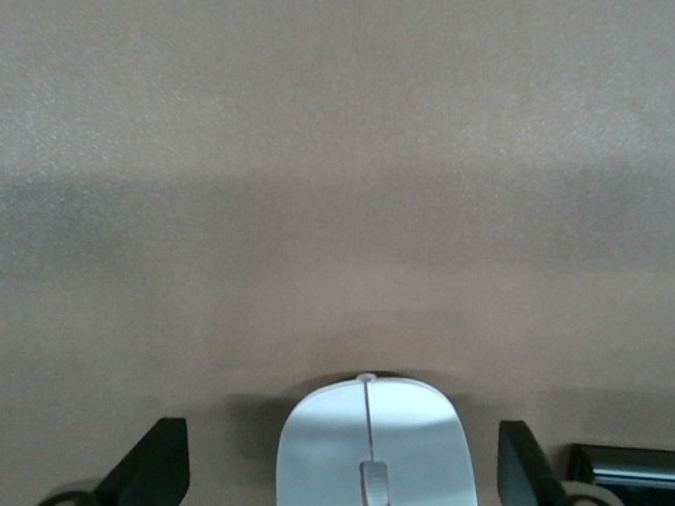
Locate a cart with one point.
No cart visible.
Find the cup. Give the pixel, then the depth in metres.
Cup not found.
Point to a white mouse, then give the depth in metres.
column 372, row 484, 0.14 m
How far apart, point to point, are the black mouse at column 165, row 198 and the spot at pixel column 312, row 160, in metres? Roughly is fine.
No black mouse in this image.
